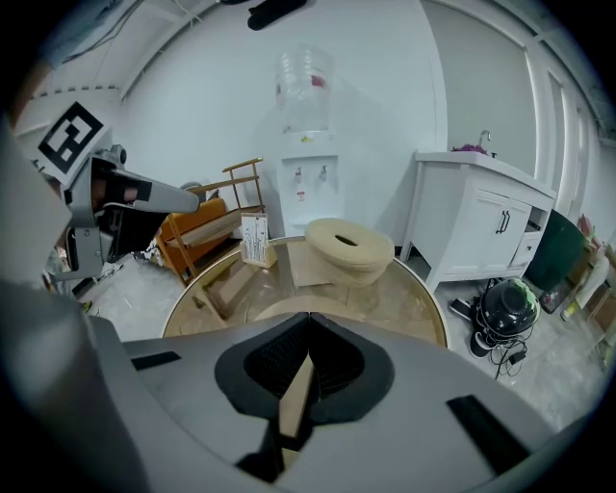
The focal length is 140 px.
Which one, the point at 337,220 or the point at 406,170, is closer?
the point at 337,220

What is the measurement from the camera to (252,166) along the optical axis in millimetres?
1026

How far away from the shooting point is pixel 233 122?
2.912 ft

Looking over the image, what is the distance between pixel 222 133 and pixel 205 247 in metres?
0.975

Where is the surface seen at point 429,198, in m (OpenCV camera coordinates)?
(0.689, -0.240, 0.689)

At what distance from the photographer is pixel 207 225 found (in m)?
0.784

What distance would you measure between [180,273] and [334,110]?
1410 mm

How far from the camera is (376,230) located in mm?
1039

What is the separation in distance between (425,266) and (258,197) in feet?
4.775

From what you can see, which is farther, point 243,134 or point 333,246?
point 243,134

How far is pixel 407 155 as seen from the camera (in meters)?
0.758

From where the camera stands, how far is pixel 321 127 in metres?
0.584

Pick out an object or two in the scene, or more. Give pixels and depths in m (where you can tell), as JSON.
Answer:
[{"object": "white cabinet", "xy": [481, 222]}, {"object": "printed card", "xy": [253, 239], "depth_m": 0.388}, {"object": "water dispenser", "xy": [311, 183]}]

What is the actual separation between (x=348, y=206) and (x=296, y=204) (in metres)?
0.483

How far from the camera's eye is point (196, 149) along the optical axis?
1056 millimetres

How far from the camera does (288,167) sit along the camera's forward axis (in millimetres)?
584

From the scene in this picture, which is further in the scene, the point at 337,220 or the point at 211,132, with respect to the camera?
the point at 211,132

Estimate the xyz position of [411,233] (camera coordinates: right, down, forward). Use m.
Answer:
(0.726, -0.049, 0.927)
